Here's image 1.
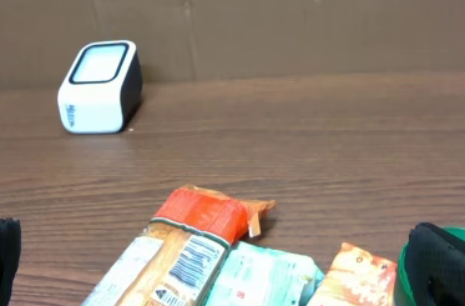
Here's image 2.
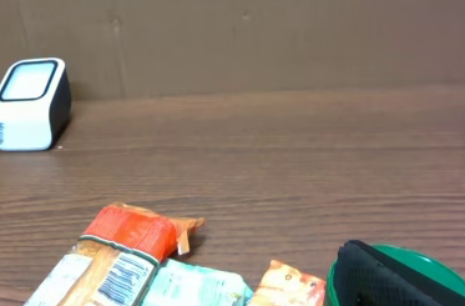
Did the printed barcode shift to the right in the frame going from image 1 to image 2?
No
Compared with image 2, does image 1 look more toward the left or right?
Left
